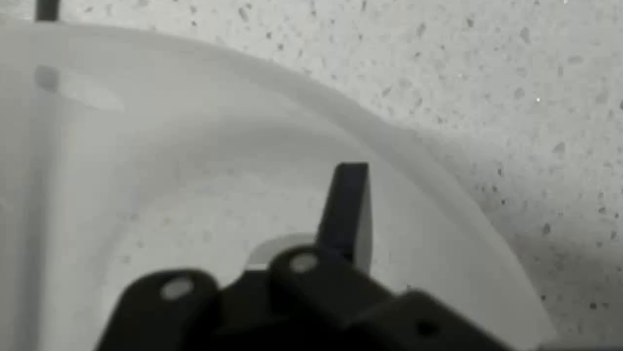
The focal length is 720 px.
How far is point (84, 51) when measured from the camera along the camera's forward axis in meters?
0.160

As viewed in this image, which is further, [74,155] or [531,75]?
[74,155]

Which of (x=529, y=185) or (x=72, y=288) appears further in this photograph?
(x=72, y=288)

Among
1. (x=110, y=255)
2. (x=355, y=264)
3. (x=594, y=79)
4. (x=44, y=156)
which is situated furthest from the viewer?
(x=110, y=255)

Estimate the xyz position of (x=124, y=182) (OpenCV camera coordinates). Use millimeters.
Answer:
(-57, 1, 235)

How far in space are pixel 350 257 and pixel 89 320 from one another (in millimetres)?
158

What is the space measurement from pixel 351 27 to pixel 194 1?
4.9cm

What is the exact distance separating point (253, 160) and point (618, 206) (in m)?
0.110

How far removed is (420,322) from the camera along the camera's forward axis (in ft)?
0.301

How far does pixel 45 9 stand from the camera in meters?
0.235

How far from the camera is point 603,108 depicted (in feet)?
0.636

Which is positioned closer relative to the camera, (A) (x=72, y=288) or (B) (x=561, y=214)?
(B) (x=561, y=214)

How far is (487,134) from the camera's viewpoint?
8.08 inches

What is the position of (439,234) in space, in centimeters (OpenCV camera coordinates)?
(3.9, 1.8, 22.0)

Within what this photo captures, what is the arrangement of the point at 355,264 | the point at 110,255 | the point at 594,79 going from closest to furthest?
the point at 355,264 < the point at 594,79 < the point at 110,255

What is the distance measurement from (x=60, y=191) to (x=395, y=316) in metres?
0.168

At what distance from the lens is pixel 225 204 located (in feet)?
0.763

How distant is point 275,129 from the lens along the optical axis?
21.7 centimetres

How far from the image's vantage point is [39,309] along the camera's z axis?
0.255m

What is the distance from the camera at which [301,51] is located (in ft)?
0.708

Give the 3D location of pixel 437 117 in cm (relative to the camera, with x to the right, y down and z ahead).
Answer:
(3.7, -1.7, 20.8)

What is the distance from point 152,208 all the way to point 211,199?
0.020 m

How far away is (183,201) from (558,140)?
0.117 metres
